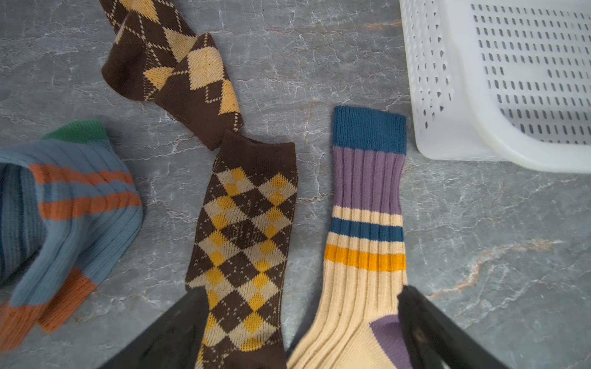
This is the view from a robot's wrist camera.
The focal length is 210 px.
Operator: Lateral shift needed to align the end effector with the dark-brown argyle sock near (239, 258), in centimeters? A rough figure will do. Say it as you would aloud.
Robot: Left five centimetres
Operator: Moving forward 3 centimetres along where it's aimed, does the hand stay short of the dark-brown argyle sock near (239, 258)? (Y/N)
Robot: Y
